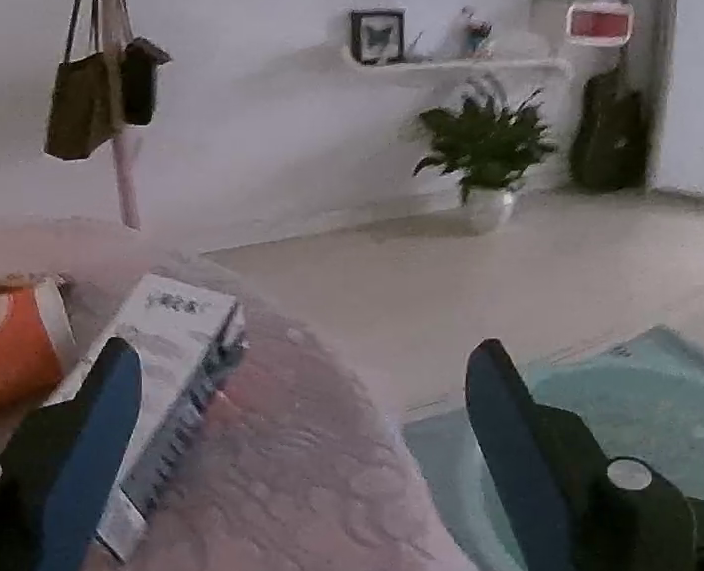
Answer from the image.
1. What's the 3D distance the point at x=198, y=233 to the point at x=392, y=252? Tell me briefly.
Estimated: 2.1 ft.
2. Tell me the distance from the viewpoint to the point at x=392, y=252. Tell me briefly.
Approximately 6.6 ft.
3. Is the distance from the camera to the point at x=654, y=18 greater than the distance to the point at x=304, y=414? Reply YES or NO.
YES
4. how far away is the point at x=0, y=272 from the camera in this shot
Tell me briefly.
The point at x=0, y=272 sits about 1.3 ft away.
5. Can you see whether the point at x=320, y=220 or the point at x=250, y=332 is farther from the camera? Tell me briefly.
It would be the point at x=320, y=220.
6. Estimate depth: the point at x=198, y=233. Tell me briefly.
Roughly 6.4 ft.
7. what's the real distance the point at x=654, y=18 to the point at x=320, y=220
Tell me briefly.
My estimate is 5.9 ft.
